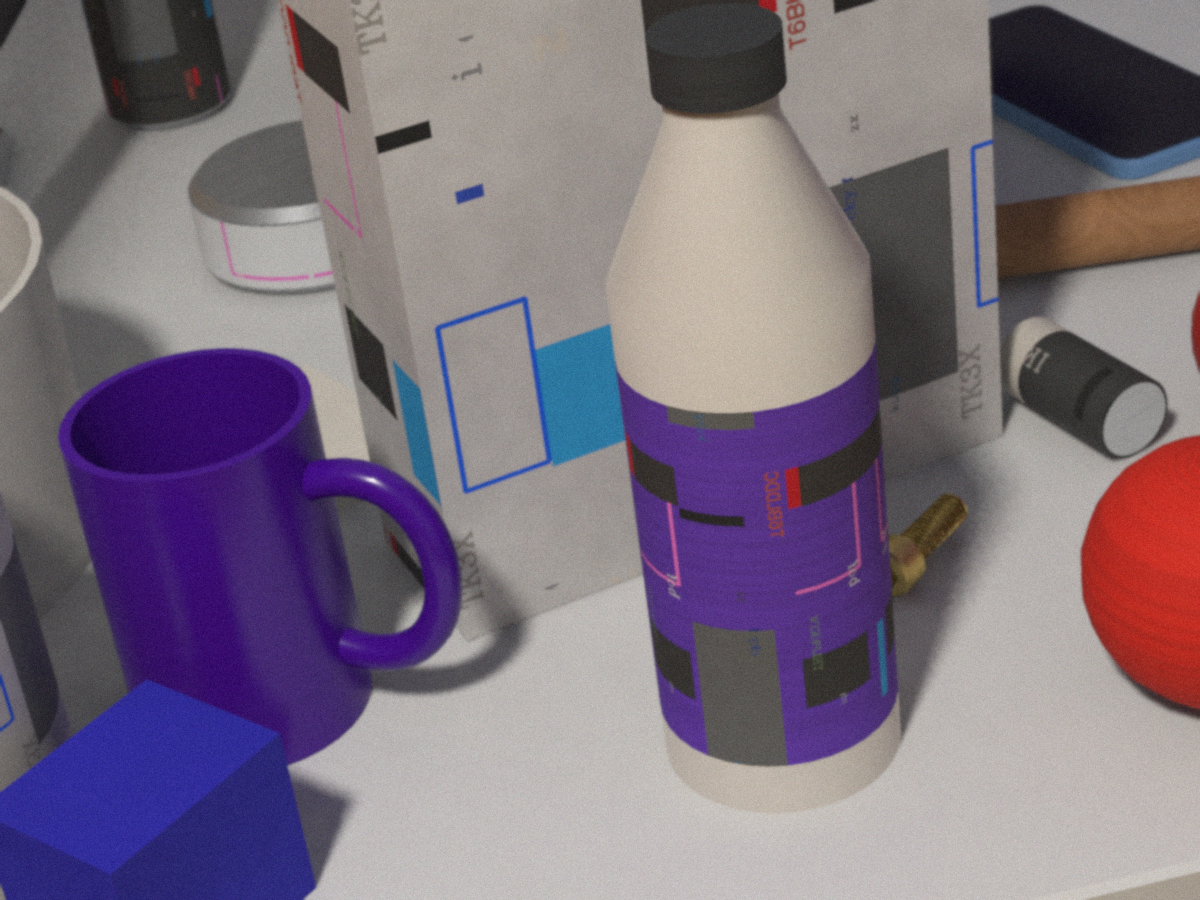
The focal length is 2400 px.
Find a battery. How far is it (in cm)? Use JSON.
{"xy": [1082, 387], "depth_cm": 70.9}
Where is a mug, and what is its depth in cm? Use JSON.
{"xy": [242, 542], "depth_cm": 59.9}
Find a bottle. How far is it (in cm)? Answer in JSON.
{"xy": [753, 434], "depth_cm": 53.9}
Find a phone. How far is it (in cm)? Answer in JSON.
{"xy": [1092, 93], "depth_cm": 91.5}
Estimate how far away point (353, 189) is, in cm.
62.5
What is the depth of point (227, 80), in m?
1.023
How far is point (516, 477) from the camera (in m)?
0.656
